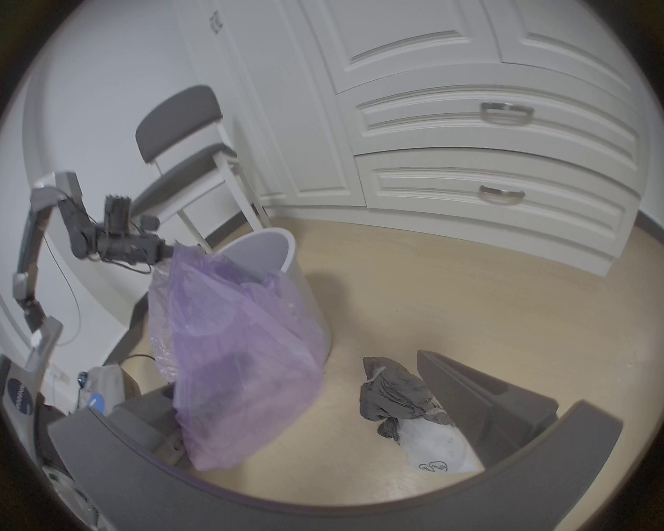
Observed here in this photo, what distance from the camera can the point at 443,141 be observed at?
31.2 cm

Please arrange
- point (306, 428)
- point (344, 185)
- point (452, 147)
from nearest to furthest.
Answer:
point (306, 428)
point (452, 147)
point (344, 185)

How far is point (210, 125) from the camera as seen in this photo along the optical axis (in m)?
0.523

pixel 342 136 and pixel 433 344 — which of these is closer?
pixel 433 344

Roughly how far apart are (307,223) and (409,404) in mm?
805

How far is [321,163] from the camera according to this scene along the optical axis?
0.583 meters

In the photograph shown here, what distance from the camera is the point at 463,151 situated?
0.298 meters

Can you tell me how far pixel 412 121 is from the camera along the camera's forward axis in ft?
1.052

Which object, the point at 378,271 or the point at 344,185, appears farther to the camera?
the point at 344,185

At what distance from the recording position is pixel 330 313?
0.430 metres

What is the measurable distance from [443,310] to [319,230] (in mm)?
571

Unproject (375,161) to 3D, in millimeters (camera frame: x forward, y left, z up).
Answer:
(461, -123, 299)

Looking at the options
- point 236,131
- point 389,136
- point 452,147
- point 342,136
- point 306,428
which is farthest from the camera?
point 236,131

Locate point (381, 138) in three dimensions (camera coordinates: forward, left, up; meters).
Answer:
(0.397, -0.128, 0.332)

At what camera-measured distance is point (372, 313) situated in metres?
0.393

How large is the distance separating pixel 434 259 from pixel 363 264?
201mm

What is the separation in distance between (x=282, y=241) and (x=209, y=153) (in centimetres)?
30.3

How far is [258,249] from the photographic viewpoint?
334 millimetres

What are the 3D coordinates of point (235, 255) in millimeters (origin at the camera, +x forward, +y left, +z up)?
(333, 193, 22)

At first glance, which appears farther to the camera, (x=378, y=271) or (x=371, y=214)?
(x=371, y=214)

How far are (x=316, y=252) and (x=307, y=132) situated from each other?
41.9 cm

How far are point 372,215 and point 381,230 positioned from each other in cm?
6.3

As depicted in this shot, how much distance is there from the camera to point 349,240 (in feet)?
2.085
